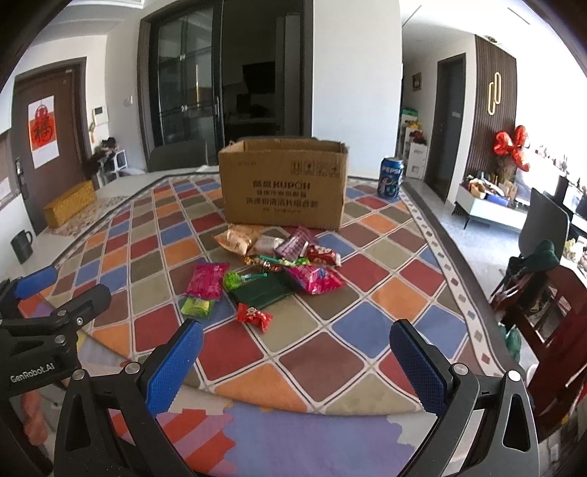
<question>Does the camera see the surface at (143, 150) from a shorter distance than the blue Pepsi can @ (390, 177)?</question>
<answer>no</answer>
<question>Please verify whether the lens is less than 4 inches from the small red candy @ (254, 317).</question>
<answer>no</answer>
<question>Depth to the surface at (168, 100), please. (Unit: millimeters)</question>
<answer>1423</answer>
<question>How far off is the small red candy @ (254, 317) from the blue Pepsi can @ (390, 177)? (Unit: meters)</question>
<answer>0.492</answer>
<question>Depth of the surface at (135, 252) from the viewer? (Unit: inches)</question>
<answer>14.7</answer>
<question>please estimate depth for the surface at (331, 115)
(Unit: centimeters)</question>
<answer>130.3</answer>
